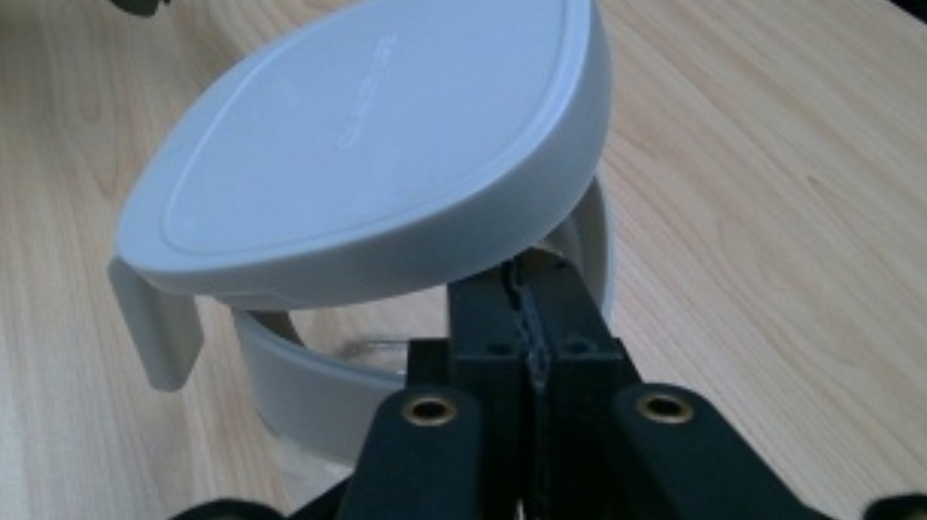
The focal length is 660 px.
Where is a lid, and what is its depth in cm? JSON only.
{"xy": [381, 156], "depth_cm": 9.4}
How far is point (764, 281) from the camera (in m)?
0.269
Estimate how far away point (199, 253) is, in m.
0.095
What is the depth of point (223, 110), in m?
0.149
